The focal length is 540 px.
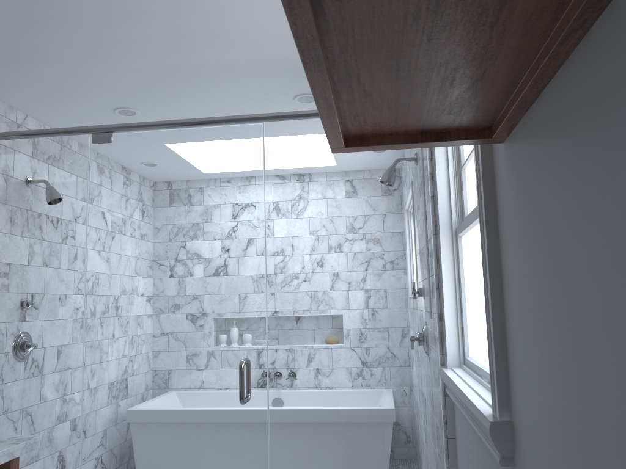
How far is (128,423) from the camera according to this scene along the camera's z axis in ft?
18.3

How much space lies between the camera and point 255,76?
2.76 metres

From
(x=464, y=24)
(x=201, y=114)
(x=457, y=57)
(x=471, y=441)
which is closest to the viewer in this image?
(x=464, y=24)

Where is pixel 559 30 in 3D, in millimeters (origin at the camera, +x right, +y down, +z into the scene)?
(307, -255, 675)

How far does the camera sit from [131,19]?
2187 millimetres

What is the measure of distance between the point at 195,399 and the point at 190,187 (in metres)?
2.94

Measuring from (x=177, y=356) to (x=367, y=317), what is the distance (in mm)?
2268

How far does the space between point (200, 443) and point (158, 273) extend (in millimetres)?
2462

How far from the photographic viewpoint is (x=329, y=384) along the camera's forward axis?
6066 mm

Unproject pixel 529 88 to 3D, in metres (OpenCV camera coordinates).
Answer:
(0.33, -0.22, 0.83)

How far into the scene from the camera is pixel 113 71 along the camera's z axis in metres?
2.66

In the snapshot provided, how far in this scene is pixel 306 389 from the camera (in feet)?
19.7

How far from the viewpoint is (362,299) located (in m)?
6.66

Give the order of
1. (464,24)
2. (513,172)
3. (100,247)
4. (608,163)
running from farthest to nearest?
1. (100,247)
2. (513,172)
3. (464,24)
4. (608,163)

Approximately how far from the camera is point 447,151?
85.2 inches

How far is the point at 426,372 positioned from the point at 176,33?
3.84 metres

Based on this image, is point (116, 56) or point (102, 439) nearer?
point (116, 56)

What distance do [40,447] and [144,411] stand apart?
91 cm

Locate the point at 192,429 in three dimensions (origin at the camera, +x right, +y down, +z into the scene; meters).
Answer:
(-1.13, 1.84, 5.10)

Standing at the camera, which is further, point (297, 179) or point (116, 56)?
point (297, 179)

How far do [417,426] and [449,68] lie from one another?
541cm

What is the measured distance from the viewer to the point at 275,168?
292 inches

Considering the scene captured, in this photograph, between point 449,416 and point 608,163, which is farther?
point 449,416
